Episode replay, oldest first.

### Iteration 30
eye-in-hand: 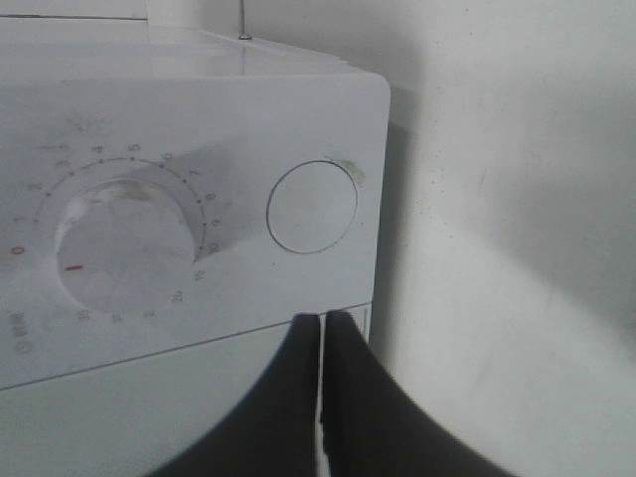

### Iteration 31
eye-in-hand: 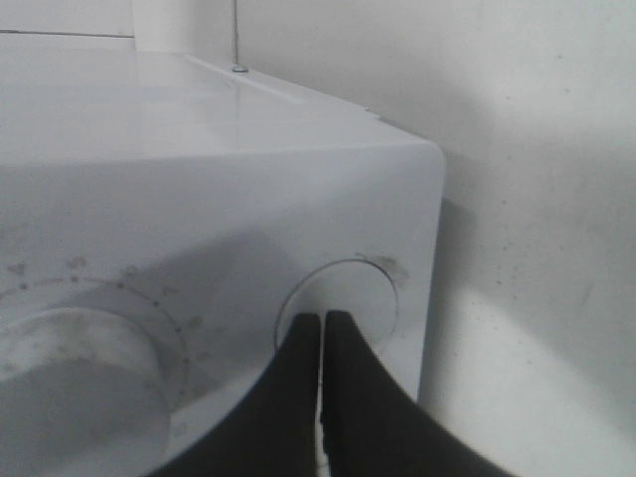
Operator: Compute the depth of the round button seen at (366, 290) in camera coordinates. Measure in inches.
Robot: 5.0 inches.
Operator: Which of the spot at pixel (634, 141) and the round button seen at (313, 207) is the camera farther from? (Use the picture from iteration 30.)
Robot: The round button seen at (313, 207).
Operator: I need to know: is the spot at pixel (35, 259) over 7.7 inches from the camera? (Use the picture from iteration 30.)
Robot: No.
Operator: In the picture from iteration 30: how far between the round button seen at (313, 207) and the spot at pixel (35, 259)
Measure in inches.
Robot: 3.5 inches.
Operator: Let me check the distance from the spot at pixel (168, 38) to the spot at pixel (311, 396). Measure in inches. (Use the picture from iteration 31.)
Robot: 21.9 inches.
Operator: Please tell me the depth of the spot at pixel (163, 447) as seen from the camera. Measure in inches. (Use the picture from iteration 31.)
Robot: 3.9 inches.
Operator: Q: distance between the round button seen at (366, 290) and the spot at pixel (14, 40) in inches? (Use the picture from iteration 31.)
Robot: 30.3 inches.
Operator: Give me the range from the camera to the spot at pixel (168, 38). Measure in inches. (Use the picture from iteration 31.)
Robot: 22.1 inches.
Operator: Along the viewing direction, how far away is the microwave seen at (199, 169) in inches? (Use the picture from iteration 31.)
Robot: 3.9 inches.
